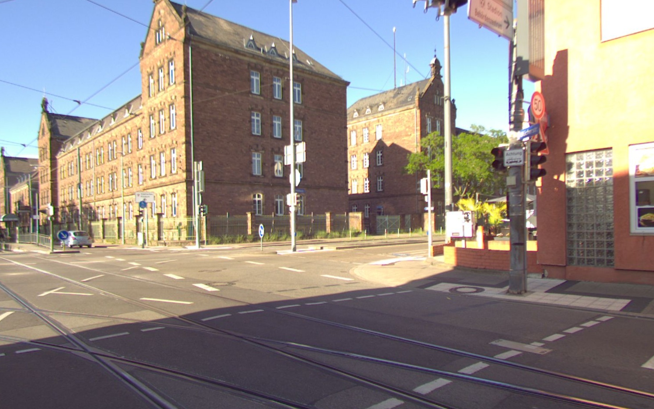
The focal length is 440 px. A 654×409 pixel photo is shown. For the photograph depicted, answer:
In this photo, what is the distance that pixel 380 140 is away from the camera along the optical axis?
65.5 meters

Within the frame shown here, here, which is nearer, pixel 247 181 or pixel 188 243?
pixel 188 243

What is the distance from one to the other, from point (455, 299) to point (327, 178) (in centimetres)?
3926

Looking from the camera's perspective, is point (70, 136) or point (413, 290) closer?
point (413, 290)

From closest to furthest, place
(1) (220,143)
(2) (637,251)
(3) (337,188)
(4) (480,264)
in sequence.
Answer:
(2) (637,251), (4) (480,264), (1) (220,143), (3) (337,188)

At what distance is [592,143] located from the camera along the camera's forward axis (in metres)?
10.00

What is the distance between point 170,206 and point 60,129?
52.9 meters

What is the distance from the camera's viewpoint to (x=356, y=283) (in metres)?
11.7

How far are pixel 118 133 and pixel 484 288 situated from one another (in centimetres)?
5192

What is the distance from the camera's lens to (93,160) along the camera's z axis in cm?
5936

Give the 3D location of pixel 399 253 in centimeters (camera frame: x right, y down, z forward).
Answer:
(393, 258, 2375)

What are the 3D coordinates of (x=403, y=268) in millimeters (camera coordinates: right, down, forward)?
(2508, 2067, 14420)

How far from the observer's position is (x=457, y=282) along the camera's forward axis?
11065 mm

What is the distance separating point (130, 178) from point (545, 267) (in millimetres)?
48513

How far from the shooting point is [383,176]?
213 ft

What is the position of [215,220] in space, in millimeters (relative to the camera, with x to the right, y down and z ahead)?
(-9921, 1324, 38255)

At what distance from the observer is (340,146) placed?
4964cm

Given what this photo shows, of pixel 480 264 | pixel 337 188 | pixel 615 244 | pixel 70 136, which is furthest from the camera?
pixel 70 136

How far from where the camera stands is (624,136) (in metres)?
9.56

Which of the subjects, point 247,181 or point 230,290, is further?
point 247,181

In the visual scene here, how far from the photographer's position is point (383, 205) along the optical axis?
64.8 m

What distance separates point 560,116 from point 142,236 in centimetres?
3091

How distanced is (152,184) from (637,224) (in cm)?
3959
